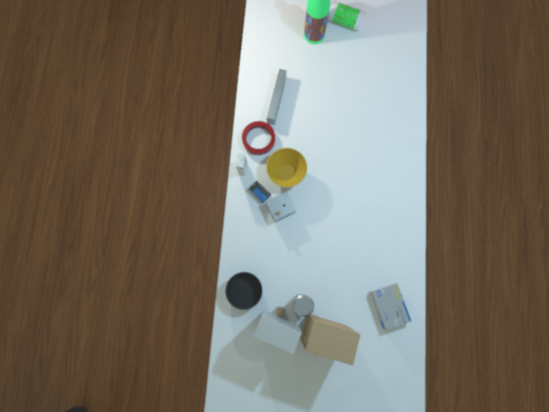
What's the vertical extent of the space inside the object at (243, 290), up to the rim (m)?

0.040

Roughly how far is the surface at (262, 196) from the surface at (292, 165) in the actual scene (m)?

0.133

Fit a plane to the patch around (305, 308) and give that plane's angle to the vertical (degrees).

89

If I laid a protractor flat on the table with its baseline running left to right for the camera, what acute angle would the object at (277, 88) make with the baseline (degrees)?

77

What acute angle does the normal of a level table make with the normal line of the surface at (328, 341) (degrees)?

0

